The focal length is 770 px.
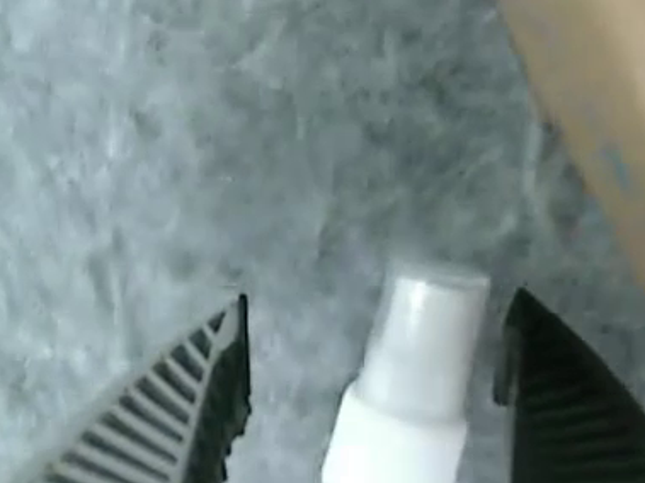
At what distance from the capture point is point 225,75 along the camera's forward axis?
140 mm

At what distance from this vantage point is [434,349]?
0.126 m

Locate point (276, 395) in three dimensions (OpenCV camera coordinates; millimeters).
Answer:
(-9, 29, 143)

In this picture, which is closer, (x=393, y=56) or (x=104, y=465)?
(x=104, y=465)

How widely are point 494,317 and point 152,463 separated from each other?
0.230 feet

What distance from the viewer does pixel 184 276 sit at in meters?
0.143

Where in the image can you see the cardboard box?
[644,164]

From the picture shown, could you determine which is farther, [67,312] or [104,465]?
[67,312]

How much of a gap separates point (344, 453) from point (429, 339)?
2.4 centimetres

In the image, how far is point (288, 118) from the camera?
13.9 centimetres

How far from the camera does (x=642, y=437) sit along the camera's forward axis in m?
0.096

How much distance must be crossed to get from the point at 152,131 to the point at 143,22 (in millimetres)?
20

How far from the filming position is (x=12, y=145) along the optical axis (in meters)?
0.145

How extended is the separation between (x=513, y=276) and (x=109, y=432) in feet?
0.244

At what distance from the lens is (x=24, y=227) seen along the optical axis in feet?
0.476

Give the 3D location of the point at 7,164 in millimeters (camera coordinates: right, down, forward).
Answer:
(-59, -15, 145)

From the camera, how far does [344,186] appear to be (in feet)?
0.454

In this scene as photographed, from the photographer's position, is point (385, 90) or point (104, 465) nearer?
point (104, 465)
